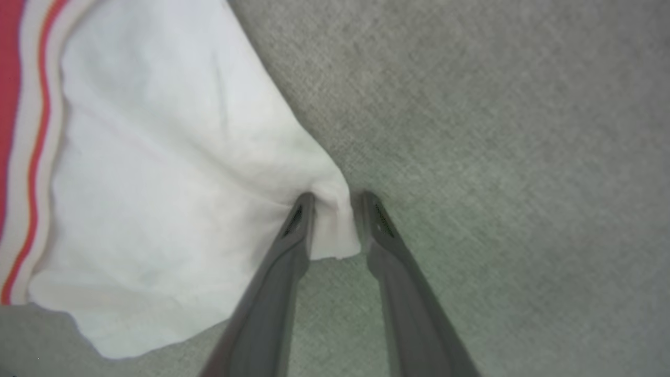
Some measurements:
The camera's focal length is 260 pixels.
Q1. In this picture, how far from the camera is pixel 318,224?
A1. About 9.2 cm.

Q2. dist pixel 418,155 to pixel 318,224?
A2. About 4.2 cm.

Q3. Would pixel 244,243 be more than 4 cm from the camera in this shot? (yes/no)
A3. Yes.

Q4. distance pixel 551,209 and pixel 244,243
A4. About 11.5 cm.

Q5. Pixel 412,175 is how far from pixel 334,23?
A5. About 5.5 cm.

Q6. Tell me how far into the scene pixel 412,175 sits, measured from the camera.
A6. About 8.9 cm.

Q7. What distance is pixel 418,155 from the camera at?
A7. About 8.7 cm.

